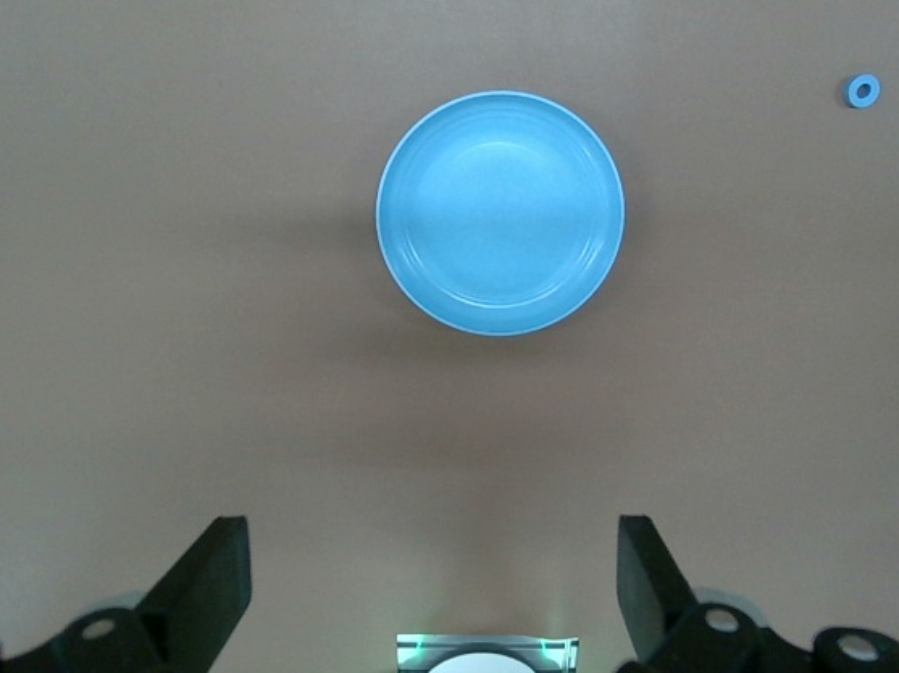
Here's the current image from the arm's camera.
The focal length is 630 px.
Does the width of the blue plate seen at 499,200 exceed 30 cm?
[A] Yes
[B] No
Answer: B
